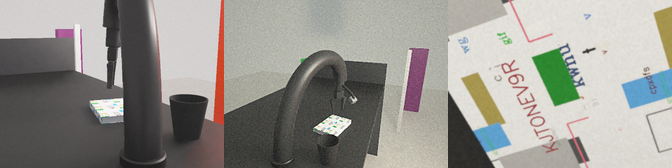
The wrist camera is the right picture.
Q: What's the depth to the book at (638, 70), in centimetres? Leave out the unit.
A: 16.4
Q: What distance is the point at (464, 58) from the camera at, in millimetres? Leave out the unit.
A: 164
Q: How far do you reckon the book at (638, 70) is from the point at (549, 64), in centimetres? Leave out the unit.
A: 3.3
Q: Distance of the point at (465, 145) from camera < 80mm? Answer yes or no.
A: no
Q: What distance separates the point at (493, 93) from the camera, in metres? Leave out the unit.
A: 0.171
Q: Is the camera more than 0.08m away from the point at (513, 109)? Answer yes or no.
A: yes
